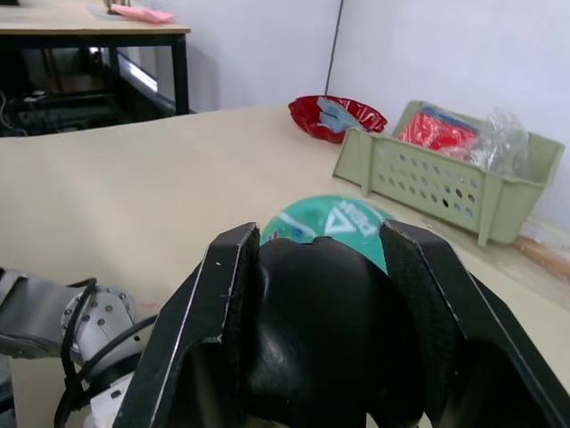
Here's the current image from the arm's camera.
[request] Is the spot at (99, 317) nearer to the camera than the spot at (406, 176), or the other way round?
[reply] The spot at (99, 317).
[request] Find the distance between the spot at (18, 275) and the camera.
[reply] 11.1 inches.
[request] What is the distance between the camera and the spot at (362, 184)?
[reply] 23.2 inches.
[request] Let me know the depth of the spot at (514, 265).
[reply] 19.1 inches.
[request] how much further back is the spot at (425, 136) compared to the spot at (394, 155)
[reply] 4.5 inches.
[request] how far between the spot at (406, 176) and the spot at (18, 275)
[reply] 19.5 inches.
